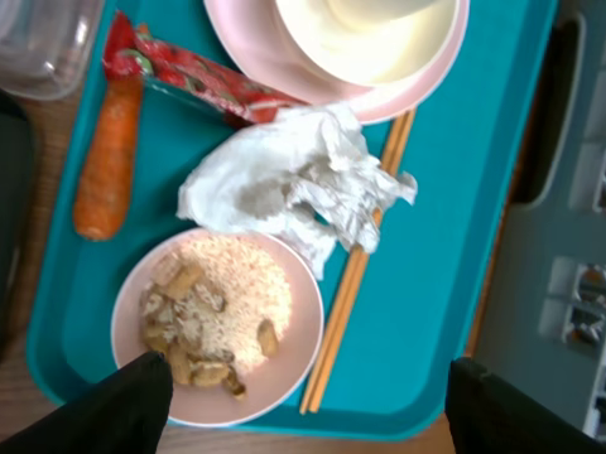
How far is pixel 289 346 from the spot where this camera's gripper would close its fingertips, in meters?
0.182

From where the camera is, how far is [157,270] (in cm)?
24.7

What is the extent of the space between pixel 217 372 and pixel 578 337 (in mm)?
241

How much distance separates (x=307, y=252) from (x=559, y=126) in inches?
8.90

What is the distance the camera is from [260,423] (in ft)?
0.931

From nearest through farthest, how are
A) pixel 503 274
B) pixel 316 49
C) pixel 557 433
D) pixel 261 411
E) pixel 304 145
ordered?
pixel 557 433 < pixel 304 145 < pixel 261 411 < pixel 316 49 < pixel 503 274

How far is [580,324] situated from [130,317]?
0.291 meters

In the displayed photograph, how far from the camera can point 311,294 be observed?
25.4 cm

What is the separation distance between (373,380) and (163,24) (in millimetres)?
290

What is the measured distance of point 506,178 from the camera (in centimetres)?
31.8

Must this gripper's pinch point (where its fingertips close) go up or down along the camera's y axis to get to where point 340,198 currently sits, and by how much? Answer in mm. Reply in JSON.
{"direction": "up", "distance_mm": 49}

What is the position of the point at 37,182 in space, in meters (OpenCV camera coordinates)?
(-0.158, -0.027, 0.245)

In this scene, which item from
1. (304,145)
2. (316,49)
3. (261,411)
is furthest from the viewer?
(316,49)

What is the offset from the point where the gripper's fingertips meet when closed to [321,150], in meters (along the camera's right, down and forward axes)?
(0.009, -0.076, 0.132)

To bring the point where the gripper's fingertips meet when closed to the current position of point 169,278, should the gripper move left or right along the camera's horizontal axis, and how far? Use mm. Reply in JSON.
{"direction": "left", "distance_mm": 81}

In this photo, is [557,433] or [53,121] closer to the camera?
[557,433]

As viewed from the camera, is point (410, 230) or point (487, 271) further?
point (487, 271)

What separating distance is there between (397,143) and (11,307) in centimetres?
27.2

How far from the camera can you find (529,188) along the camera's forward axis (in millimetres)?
332

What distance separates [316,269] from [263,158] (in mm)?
78

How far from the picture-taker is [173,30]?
25.4cm

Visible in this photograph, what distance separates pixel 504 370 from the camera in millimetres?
317

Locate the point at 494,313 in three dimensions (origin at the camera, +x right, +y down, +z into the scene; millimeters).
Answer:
(159, 72, 336)

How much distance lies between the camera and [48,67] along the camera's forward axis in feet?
0.770

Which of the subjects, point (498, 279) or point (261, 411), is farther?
point (498, 279)

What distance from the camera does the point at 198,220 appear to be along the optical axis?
0.673ft

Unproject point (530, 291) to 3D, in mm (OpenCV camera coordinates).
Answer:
(174, 50, 308)
